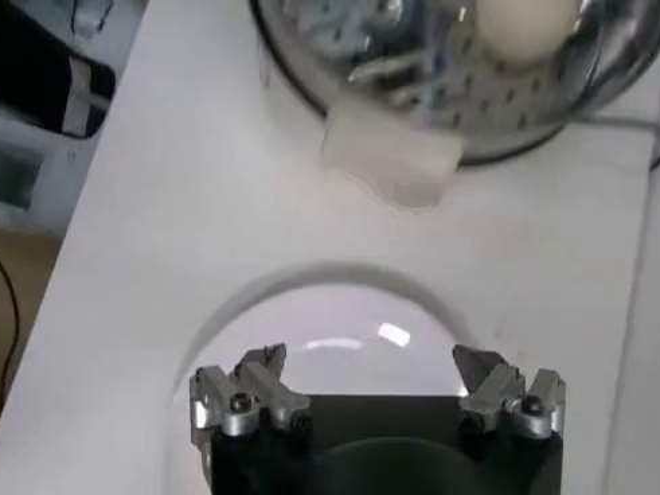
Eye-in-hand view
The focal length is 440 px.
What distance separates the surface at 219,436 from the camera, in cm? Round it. 14
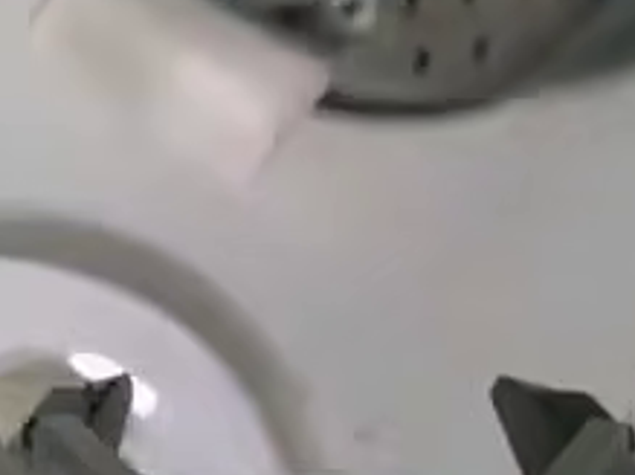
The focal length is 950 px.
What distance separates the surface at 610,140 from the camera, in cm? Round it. 54
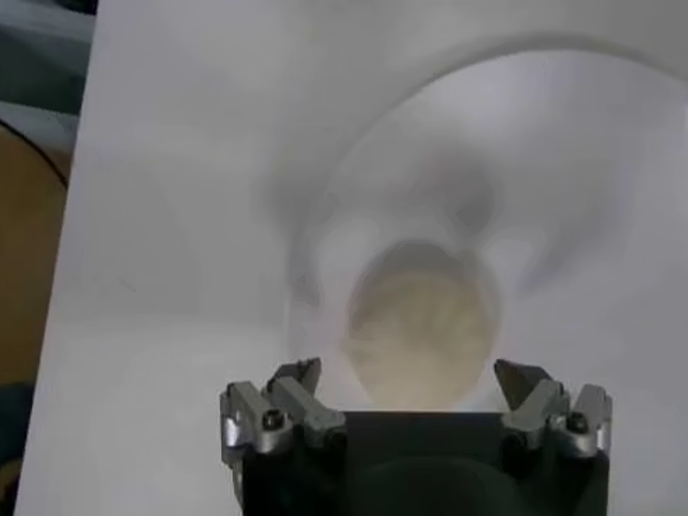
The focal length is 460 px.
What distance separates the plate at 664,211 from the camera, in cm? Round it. 27
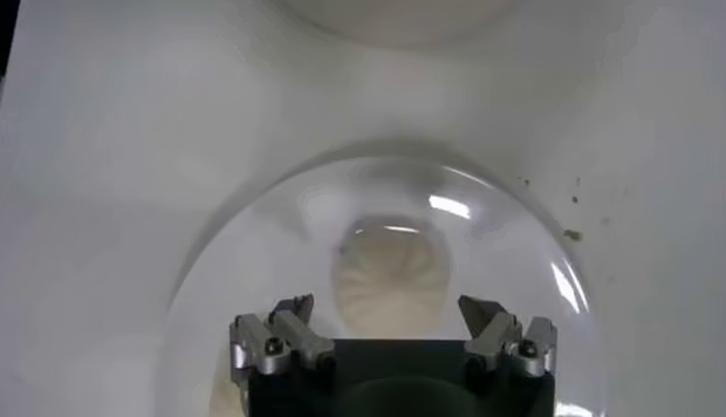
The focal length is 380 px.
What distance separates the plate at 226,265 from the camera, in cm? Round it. 27
